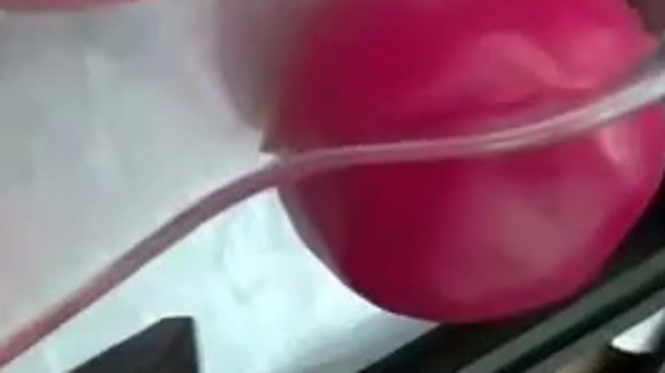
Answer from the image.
**How much farther off is the surface at (203, 311) than the surface at (566, 206)?
Options: 9 cm | 6 cm**
6 cm

**please estimate depth for the surface at (251, 351)
Options: 31 cm | 20 cm | 76 cm | 49 cm**
20 cm

**How far back from the lens is the surface at (176, 61)?
Options: 33 cm | 67 cm | 16 cm**
16 cm

**From where the camera stands, is the surface at (493, 61) or the surface at (41, 276) closer?
Options: the surface at (41, 276) | the surface at (493, 61)**
the surface at (493, 61)

**If I'm looking through this camera, how far away is the surface at (271, 251)?
Options: 19 cm | 8 cm | 13 cm**
19 cm

